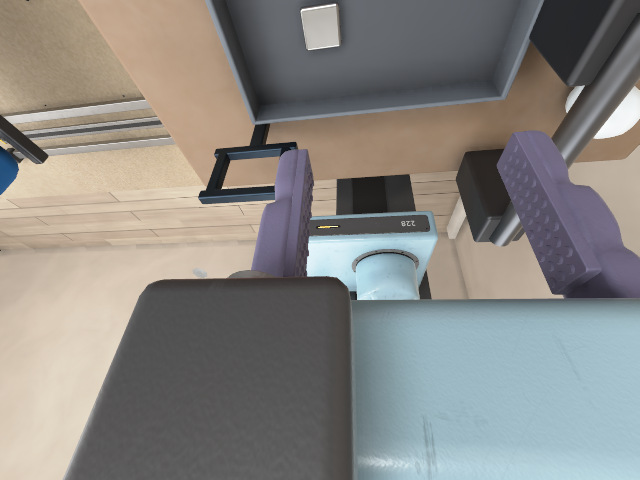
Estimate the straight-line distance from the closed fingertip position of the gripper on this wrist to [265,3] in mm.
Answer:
318

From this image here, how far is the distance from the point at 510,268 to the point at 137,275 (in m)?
2.53

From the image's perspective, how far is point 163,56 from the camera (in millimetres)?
384

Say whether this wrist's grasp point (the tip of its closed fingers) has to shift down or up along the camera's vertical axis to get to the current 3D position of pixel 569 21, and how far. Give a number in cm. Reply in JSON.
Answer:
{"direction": "up", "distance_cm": 15.8}

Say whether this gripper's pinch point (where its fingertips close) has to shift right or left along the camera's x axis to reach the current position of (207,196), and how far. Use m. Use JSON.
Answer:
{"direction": "left", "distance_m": 0.145}

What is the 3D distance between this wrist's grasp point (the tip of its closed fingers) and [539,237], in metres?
0.08

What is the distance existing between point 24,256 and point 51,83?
214.5cm

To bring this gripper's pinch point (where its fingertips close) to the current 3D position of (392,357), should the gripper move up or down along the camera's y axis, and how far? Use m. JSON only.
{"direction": "down", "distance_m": 0.052}

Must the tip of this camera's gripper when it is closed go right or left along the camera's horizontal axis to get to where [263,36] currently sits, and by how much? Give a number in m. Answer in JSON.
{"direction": "left", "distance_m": 0.067}

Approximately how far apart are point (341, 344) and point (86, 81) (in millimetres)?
1720

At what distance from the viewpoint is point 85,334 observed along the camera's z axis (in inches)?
79.66

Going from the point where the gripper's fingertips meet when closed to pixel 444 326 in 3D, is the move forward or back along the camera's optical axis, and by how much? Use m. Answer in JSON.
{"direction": "back", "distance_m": 0.062}

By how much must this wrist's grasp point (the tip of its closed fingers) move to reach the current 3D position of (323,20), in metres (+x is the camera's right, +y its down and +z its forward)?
(0.007, -0.221, 0.207)

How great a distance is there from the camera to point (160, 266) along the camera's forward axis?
2.26 m

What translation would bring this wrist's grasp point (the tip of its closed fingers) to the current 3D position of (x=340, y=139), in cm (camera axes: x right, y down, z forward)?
(3.8, -14.2, 36.9)

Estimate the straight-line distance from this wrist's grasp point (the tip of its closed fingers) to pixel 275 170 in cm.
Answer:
45.7

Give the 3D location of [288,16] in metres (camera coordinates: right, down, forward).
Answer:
(-0.037, -0.261, 0.327)

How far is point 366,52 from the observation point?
0.35m

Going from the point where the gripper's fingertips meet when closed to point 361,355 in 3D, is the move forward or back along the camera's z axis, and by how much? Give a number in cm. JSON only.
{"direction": "back", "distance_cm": 6.3}

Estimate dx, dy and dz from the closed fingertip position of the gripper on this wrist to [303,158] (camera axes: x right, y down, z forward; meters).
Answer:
(-0.003, 0.000, -0.009)
